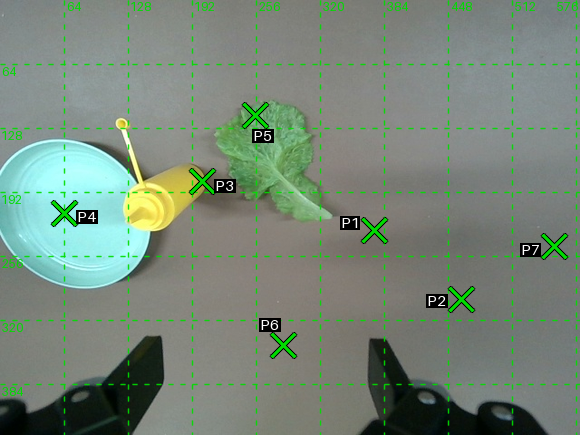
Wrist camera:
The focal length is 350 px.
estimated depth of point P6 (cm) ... 53.0
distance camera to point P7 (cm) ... 49.1
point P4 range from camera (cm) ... 46.4
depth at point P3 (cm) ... 44.5
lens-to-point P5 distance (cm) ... 42.9
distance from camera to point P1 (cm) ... 48.2
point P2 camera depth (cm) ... 51.2
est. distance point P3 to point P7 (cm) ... 49.4
